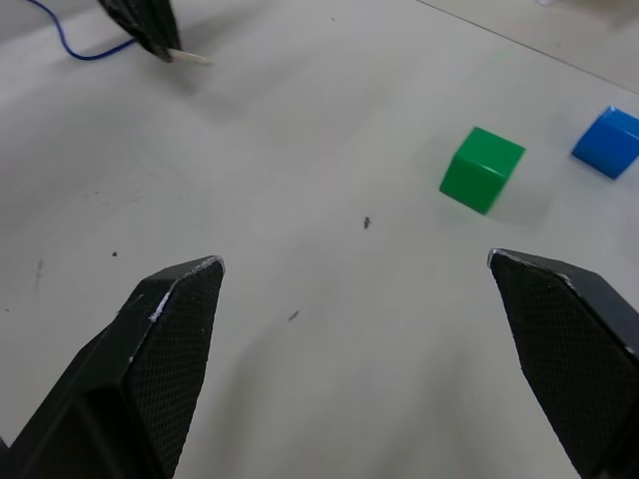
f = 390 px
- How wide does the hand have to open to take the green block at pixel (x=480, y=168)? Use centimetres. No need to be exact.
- approx. 3 centimetres
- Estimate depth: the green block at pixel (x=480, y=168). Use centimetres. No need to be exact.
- approx. 20 centimetres
